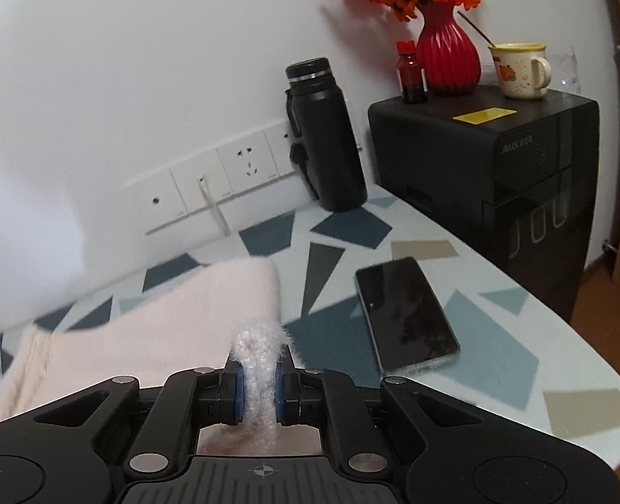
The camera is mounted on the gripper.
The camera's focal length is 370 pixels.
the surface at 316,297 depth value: 45.1 cm
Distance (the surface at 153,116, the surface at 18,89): 25.0 cm
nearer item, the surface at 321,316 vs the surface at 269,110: The surface at 321,316
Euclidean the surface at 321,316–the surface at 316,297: 3.7 cm
